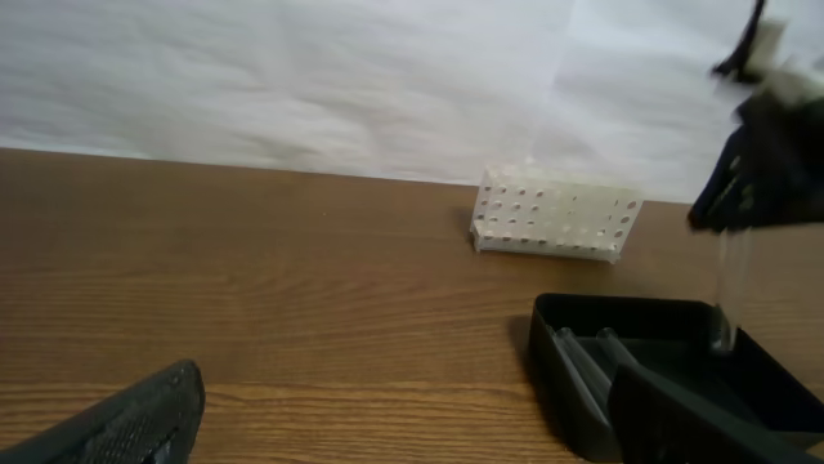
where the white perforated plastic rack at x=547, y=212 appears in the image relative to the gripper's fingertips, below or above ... above
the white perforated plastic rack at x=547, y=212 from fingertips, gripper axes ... 15.5 cm right, 11.6 cm down, 37.4 cm forward
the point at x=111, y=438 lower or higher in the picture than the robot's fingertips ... lower
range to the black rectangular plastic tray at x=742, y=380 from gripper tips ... 38.2 cm
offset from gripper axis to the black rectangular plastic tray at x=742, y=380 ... 27.5 cm right, 18.6 cm down
